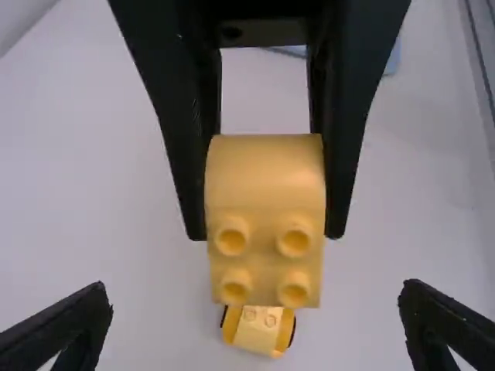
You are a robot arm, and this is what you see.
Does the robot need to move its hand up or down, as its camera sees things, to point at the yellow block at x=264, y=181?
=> Up
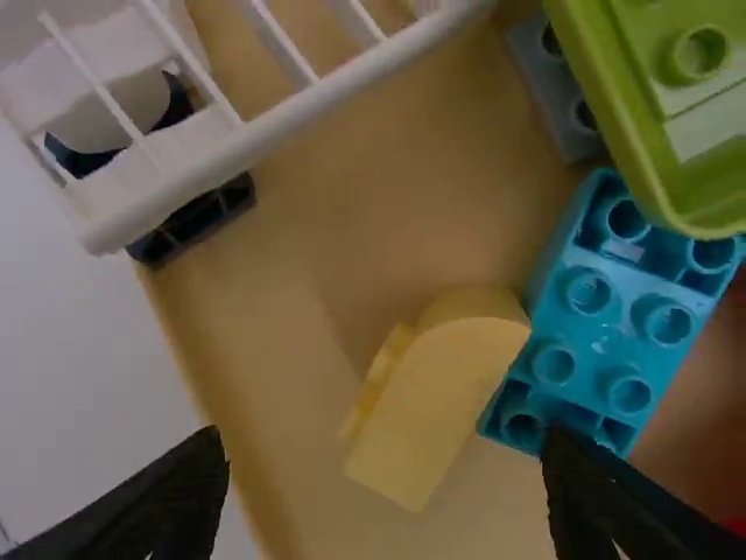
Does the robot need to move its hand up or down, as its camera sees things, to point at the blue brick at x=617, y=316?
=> Up
